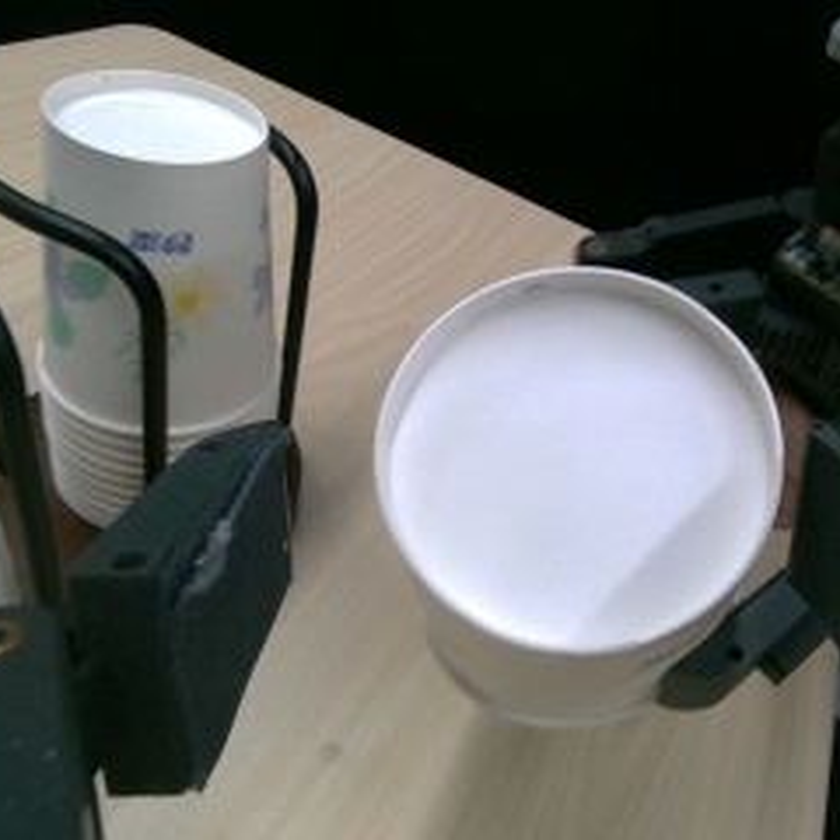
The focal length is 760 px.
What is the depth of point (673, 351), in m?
0.105
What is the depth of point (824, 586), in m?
0.093
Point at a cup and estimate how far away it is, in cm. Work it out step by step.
Location: (579, 442)
Edges: (405, 553), (779, 424)
Size in pixels = √((779 − 405)² + (553 − 424)²) = 396 px
True size ≈ 5.1 cm
Depth = focal length × true size ÷ size in pixels = 760 × 5.1 ÷ 396 = 9.8 cm
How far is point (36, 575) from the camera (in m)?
0.190
